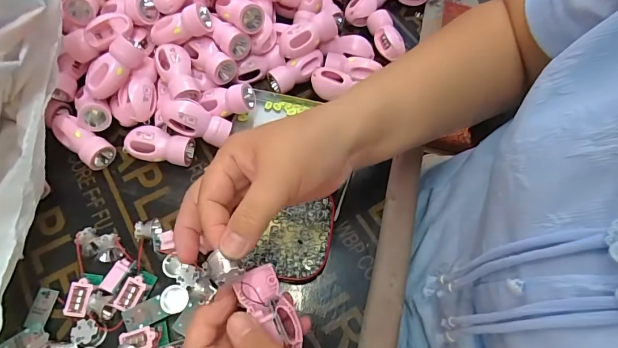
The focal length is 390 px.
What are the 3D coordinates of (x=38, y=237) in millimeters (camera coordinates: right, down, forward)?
(-255, 60, 365)

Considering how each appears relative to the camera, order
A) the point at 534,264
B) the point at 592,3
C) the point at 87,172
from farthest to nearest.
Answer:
the point at 87,172 → the point at 592,3 → the point at 534,264

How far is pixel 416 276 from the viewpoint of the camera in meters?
0.371

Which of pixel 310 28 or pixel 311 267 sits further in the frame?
pixel 310 28

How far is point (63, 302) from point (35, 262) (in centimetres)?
4.9

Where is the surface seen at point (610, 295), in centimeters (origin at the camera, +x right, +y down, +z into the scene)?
(14.1, 5.7, 18.1)

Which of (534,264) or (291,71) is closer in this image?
(534,264)

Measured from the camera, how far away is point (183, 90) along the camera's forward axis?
0.385 meters

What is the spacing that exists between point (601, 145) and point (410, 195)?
20.4 cm

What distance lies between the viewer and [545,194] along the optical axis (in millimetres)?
213

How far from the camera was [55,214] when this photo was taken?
1.232 ft

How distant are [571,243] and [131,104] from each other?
0.372 m

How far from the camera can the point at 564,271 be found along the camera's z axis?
19.6 centimetres

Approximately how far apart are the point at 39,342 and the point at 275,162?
0.256m

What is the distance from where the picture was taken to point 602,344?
0.177m

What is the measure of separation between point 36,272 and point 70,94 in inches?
6.98

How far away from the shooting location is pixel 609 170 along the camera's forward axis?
0.193 m

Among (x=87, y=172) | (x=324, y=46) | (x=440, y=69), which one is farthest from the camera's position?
(x=324, y=46)

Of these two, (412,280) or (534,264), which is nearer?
(534,264)

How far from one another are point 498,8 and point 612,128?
0.195 metres

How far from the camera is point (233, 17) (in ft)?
1.333

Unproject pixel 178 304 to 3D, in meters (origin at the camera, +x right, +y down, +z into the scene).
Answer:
(-0.110, 0.110, 0.327)

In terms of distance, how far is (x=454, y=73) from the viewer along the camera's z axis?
0.309 m
